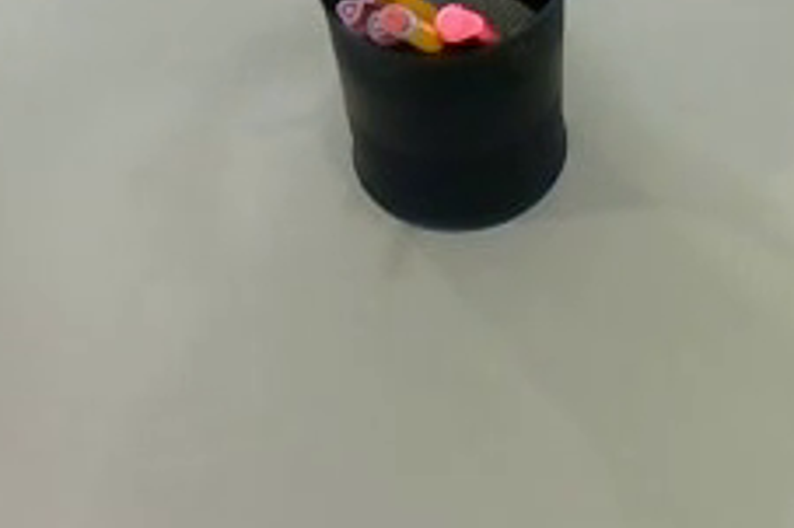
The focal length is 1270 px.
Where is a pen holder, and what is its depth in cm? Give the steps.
Pixel: (456, 127)
Opposite edges: (337, 52), (561, 52)
Size in the image = 561 - 337 = 224 px
Actual size ≈ 7.2 cm
Depth = focal length × actual size / size in the image = 1270 × 7.2 / 224 = 40.8 cm
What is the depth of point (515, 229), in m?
0.463
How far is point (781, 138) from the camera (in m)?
0.478
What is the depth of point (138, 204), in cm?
47.4
